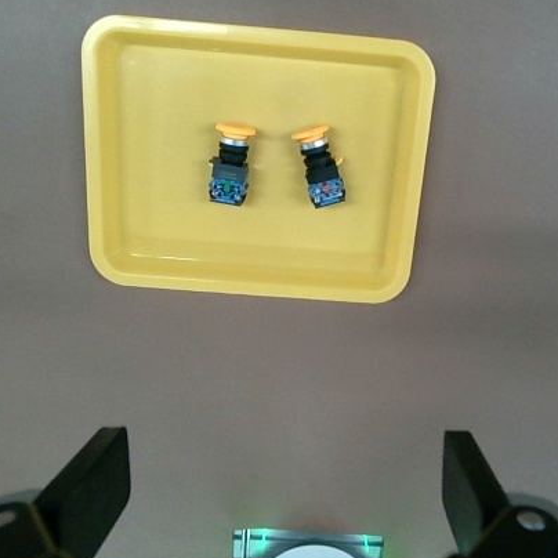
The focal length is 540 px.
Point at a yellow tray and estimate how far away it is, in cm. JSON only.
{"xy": [160, 78], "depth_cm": 52.6}
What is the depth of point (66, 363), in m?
0.61
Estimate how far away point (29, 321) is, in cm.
59.8
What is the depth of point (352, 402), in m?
0.63
